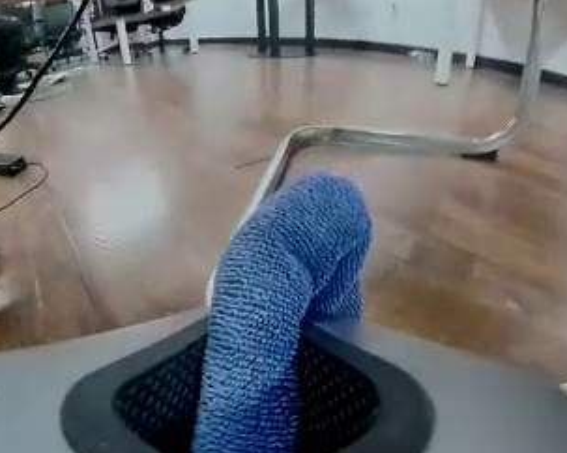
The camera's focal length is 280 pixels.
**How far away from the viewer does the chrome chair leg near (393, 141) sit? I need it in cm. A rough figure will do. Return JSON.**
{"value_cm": 55}

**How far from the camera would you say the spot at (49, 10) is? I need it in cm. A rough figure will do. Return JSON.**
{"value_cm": 236}

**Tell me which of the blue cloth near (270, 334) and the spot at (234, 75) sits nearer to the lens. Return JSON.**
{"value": "blue cloth near (270, 334)"}

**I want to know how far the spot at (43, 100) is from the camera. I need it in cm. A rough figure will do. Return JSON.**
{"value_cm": 100}

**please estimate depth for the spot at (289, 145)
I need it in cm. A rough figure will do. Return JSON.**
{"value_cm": 50}

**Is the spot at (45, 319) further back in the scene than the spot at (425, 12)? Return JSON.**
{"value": false}

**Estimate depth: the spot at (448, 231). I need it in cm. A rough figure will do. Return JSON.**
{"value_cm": 34}

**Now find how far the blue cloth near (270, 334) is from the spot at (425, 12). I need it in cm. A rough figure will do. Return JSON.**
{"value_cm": 241}

